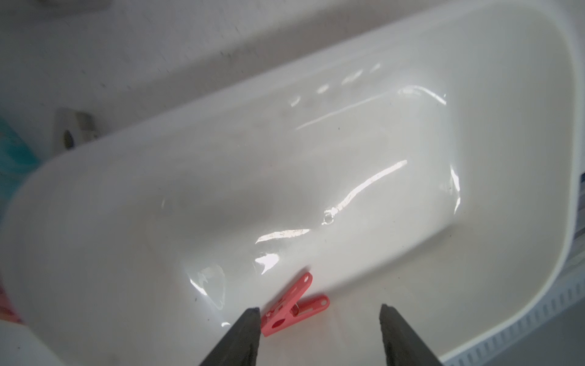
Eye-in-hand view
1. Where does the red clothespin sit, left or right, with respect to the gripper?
left
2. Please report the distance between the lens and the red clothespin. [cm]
16.8
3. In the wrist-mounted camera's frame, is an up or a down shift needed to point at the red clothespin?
down
